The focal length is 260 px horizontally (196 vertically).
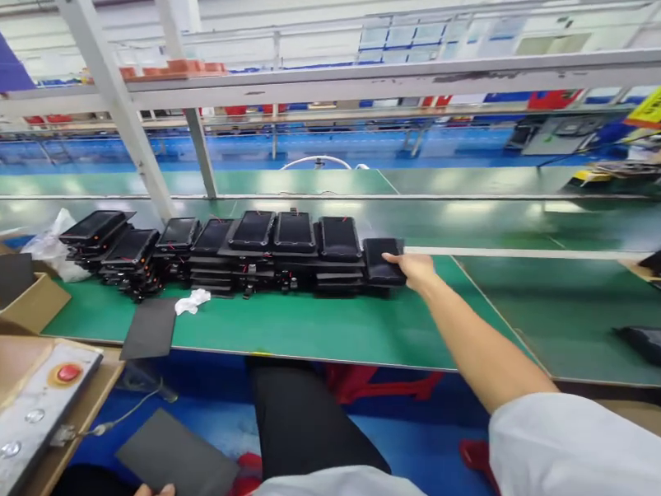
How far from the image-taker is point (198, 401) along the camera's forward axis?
929 mm

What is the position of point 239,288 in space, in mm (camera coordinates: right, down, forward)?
(-226, 136, 610)

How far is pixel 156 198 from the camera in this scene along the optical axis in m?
0.572

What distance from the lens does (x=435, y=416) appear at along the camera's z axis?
1026 mm

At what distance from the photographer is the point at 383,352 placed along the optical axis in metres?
0.662

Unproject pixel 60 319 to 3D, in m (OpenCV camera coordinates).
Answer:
(-0.754, 0.276, 0.538)

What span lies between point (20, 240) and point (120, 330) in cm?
49.1

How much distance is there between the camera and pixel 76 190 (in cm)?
505.9

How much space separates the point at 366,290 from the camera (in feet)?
2.284

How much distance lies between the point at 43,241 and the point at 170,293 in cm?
37.3

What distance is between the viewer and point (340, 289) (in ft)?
2.218

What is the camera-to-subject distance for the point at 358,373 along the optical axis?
992mm

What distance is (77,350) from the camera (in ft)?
1.147

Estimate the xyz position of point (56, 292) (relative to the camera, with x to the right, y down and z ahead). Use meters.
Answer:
(-0.645, 0.143, 0.448)
